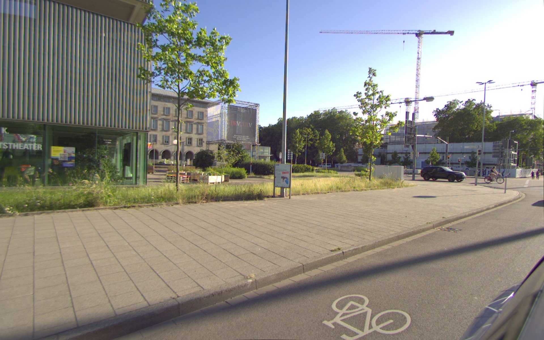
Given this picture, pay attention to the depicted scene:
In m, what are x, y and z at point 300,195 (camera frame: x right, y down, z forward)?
(1.25, 1.09, 11.02)

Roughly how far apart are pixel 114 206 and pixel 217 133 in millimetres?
28452

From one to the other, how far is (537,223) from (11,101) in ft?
59.4

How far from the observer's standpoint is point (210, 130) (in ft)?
122

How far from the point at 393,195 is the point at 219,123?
2591 centimetres

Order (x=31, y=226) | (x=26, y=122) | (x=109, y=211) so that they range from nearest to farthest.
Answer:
1. (x=31, y=226)
2. (x=109, y=211)
3. (x=26, y=122)

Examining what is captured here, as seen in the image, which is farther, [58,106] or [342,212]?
[58,106]

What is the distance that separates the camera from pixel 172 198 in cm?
857

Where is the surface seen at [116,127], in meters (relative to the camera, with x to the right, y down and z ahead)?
(-7.00, -1.76, 13.00)

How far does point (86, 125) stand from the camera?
12312 millimetres

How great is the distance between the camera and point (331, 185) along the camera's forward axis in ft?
45.6

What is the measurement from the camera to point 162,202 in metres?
8.07

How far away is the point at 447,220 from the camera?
7.83 m

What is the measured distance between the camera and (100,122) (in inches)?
496

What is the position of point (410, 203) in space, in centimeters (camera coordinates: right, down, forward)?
(520, 130, 1029)

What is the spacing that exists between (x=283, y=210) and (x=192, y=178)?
1335 cm

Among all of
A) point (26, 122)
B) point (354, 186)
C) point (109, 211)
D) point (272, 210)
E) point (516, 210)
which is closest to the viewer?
point (109, 211)

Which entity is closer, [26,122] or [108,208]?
[108,208]

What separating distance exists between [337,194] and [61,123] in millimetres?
11961

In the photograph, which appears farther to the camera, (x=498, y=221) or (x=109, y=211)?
(x=498, y=221)

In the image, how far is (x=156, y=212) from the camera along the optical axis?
700 cm

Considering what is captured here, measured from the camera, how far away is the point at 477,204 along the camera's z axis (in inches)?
424

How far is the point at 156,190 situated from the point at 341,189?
8545 mm
